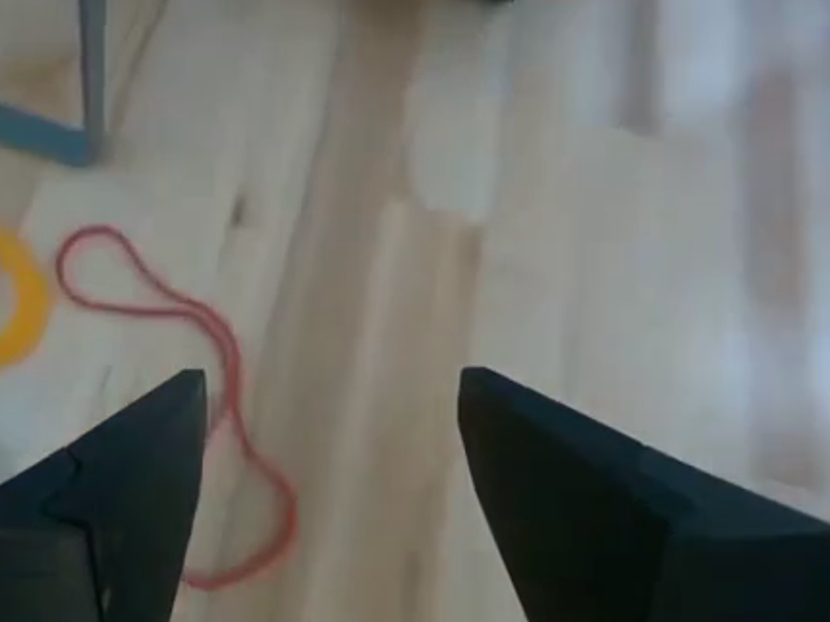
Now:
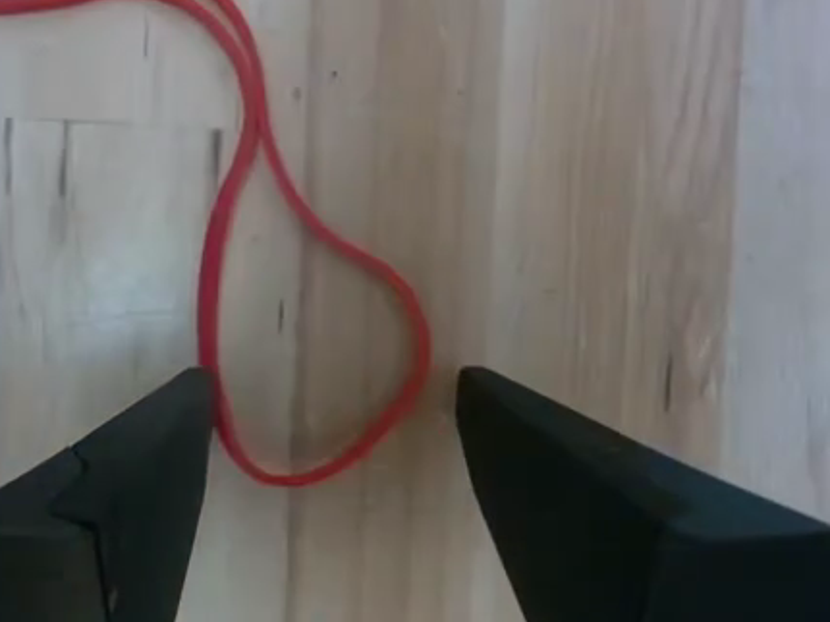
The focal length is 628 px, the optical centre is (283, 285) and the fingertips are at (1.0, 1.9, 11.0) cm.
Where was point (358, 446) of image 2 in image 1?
[251, 572]
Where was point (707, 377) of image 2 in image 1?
[429, 569]
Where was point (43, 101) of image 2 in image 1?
[128, 361]
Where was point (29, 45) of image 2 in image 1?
[130, 332]
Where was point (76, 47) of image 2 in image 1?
[151, 337]
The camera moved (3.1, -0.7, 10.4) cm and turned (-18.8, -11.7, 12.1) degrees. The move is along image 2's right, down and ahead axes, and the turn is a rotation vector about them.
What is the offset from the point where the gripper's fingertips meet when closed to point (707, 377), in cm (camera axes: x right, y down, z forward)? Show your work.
Same point in image 1: (429, 569)
Lens distortion: small
Without the rotation = (429, 569) rotated by (18.8, 11.7, -12.1) degrees = (591, 310)
Shift in x = 591 - 707 = -116 px
Pixels from centre = 591 - 283 = 308 px
Depth = (focal length * move right - pixels from centre * move ahead) / shift = (628 * 3.1 - 308 * 10.4) / (-116) = (1946.8 - 3203.2) / (-116) = -1256.4 / (-116) = 10.8 cm
Right of the camera = (x - centre x) * depth / focal length = (707 - 283) * 10.8 / 628 = 7.3 cm
Down from the camera = (y - centre y) * depth / focal length = (377 - 285) * 10.8 / 628 = 1.6 cm
From the fingertips = (right, down, depth) - fingertips = (7.3, 1.6, 10.8) - (1.0, 1.9, 11.0) = (6.3, -0.3, -0.2) cm
Between the fingers? no
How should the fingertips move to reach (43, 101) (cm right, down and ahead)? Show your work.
Same point in image 1: (128, 361)
Lens distortion: small
Without the rotation = (128, 361) rotated by (18.8, 11.7, -12.1) degrees = (256, 171)
Shift in x = 256 - 43 = 213 px
Pixels from centre = 256 - 283 = -27 px
Depth = (focal length * move right - pixels from centre * move ahead) / shift = (628 * 3.1 - (-27) * 10.4) / 213 = (1946.8 - (-280.8)) / 213 = 2227.6 / 213 = 10.5 cm
Right of the camera = (x - centre x) * depth / focal length = (43 - 283) * 10.5 / 628 = -4.0 cm
Down from the camera = (y - centre y) * depth / focal length = (101 - 285) * 10.5 / 628 = -3.1 cm
From the fingertips = (right, down, depth) - fingertips = (-4.0, -3.1, 10.5) - (1.0, 1.9, 11.0) = (-5.0, -5.0, -0.5) cm
Between the fingers? no
